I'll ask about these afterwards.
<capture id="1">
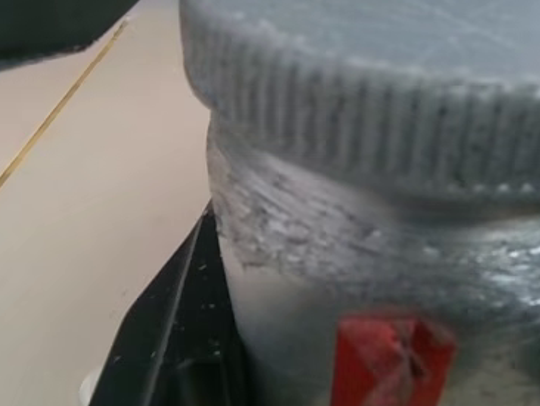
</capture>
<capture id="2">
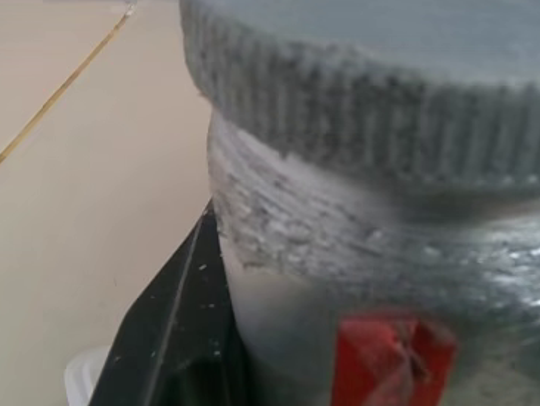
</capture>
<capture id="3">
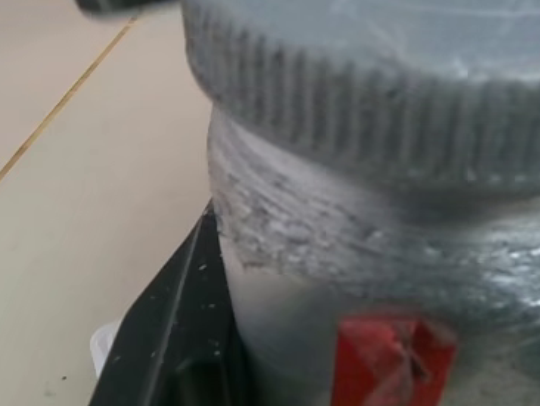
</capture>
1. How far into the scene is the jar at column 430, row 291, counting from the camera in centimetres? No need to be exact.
5 centimeters
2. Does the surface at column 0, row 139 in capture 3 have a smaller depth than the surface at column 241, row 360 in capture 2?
No
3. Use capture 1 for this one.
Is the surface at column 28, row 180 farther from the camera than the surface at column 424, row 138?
Yes
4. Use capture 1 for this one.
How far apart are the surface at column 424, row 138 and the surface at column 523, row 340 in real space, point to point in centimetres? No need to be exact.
2 centimeters
